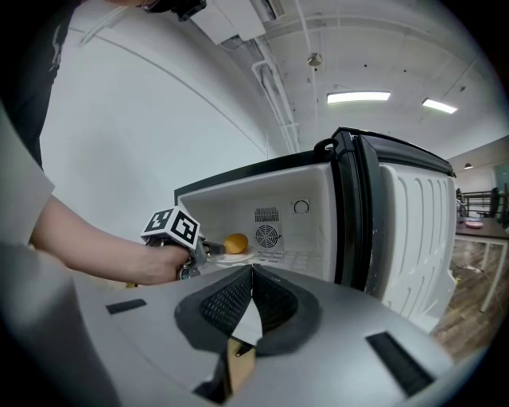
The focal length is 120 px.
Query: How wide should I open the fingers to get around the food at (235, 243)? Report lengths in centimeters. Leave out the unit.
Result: 7.1
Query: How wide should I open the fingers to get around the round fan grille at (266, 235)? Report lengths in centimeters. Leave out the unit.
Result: 7.6
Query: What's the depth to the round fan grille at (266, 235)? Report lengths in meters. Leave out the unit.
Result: 0.388
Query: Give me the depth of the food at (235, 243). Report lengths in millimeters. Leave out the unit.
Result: 337
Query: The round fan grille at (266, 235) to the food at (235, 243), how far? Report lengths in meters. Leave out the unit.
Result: 0.106
